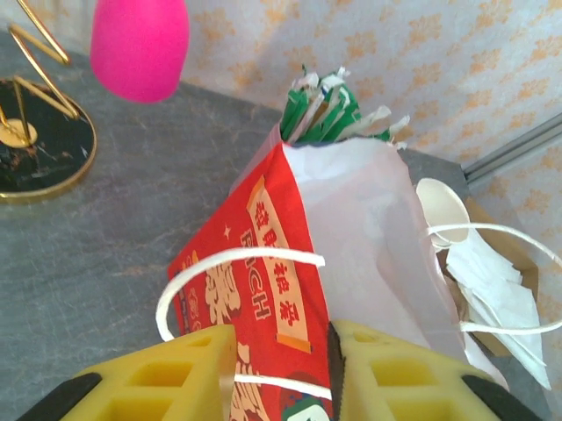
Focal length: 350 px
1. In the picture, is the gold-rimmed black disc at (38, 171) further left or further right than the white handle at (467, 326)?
Left.
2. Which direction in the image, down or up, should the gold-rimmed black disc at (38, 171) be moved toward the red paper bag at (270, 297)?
Down.
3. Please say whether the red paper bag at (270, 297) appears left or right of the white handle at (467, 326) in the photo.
Left.
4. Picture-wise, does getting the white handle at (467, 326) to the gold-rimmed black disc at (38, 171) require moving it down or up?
Up.
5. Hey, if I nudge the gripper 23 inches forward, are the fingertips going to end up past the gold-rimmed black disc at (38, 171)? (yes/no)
Yes.
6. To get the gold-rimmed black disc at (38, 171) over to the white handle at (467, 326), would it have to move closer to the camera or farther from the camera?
Closer.
